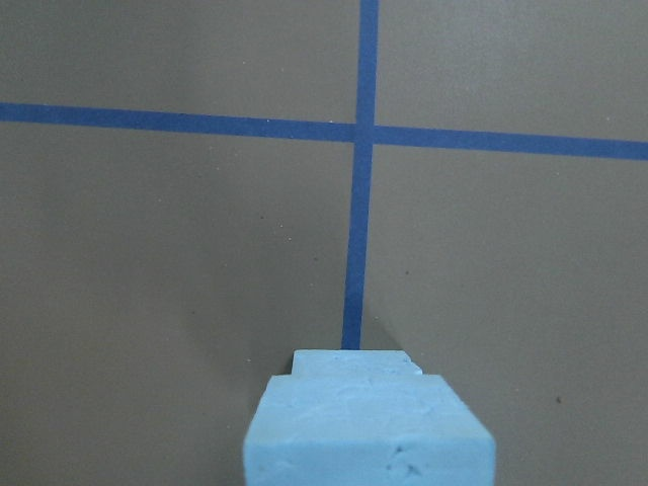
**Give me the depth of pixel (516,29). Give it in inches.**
~10.0 inches

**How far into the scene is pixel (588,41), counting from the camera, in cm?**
~25.3 centimeters

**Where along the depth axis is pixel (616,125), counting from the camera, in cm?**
~25.3 centimeters

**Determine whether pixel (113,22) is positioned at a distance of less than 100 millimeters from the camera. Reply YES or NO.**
NO

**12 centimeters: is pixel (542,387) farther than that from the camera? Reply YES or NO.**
YES

